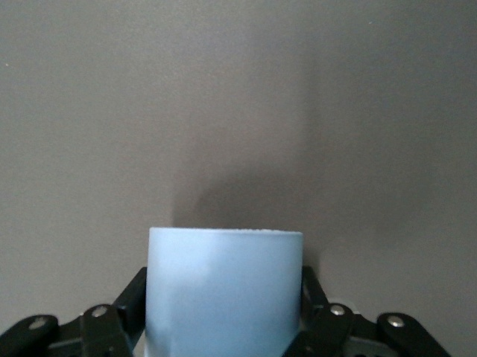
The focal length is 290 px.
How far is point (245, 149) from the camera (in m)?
0.18
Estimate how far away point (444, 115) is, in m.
0.18
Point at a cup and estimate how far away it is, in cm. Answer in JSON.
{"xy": [222, 286], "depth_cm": 10.6}
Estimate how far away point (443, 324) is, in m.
0.17
